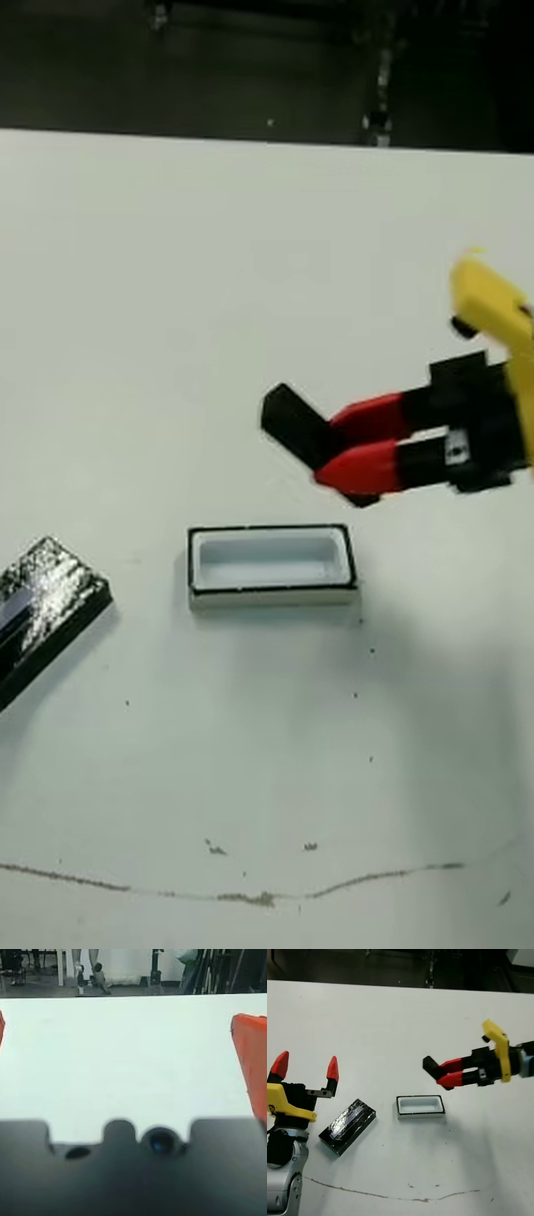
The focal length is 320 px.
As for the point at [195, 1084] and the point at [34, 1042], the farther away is the point at [34, 1042].
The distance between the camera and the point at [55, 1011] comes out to 598 millimetres.
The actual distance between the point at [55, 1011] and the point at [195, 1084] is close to 352 millimetres.
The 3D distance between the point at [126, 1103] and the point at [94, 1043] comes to 167 millimetres.
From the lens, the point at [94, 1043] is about 458 millimetres away.
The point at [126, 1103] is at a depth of 318 millimetres.
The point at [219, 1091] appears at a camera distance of 344 millimetres.
